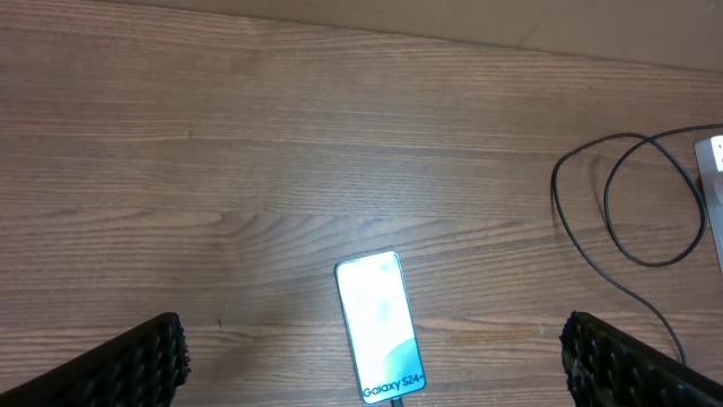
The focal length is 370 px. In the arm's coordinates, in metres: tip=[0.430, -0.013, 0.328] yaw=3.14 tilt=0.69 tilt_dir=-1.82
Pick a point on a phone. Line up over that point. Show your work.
Phone: at (369, 278)
Where the gripper would land: (301, 294)
Offset right in the picture ~ 0.077 m
Offset up in the picture ~ 0.018 m
Picture right, in the arm's axes = (cos(yaw), sin(yaw)) = (cos(3.14), sin(3.14)) = (-1.000, 0.002)
Picture up, in the arm's axes = (-sin(yaw), cos(yaw)) = (-0.002, -1.000)
Move = offset right * picture right + offset up * picture up = 0.077 * (-1.000, 0.002) + 0.018 * (-0.002, -1.000) = (-0.077, -0.018) m
Target = tip + move = (0.430, -0.013) + (-0.077, -0.018) = (0.353, -0.031) m
Distance to move = sqrt((-0.077)**2 + (-0.018)**2) = 0.079 m
Lined up before the move (within 0.02 m)? 0.079 >= 0.02, so no
